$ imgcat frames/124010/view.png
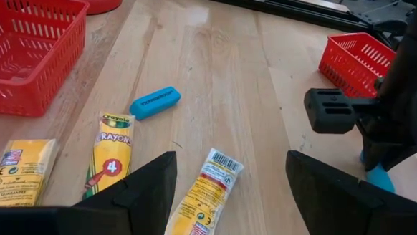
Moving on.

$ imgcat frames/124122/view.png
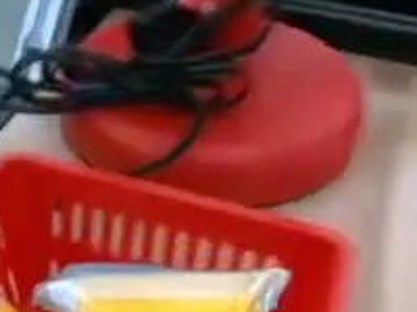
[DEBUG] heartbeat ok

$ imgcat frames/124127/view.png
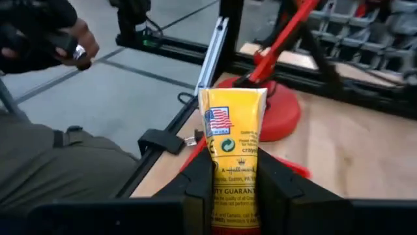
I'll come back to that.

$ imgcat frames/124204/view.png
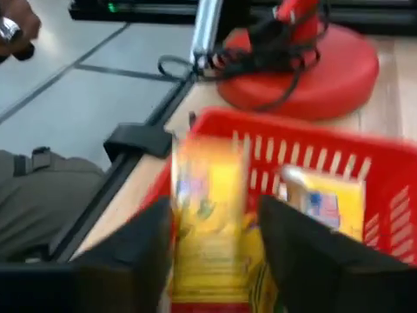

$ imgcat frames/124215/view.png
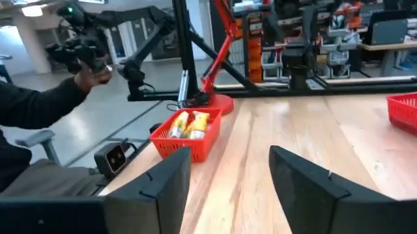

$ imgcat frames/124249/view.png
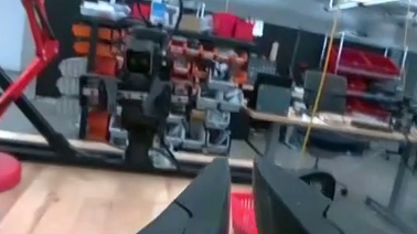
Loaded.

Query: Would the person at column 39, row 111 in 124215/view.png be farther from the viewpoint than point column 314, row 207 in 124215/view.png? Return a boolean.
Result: True
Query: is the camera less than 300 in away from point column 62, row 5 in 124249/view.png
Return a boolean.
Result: True
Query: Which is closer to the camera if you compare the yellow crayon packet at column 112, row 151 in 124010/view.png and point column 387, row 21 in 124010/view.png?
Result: The yellow crayon packet at column 112, row 151 in 124010/view.png.
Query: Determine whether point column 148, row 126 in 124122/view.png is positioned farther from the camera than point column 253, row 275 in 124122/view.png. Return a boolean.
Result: True
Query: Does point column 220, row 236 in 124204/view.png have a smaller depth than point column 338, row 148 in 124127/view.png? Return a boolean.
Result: True
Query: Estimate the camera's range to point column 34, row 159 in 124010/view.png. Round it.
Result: 7 in.
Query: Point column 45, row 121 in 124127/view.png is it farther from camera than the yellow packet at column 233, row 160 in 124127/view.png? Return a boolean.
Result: True
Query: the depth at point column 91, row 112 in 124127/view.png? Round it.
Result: 51 in.
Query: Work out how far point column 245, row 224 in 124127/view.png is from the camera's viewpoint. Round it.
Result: 3 in.
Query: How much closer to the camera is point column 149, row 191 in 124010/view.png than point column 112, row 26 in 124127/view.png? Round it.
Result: 92 in.
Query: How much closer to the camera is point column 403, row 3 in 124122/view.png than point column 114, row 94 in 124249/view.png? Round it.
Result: 4 in.
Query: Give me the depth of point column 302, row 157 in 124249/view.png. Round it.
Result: 130 in.
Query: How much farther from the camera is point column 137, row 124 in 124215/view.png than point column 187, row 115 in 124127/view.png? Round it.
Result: 82 in.
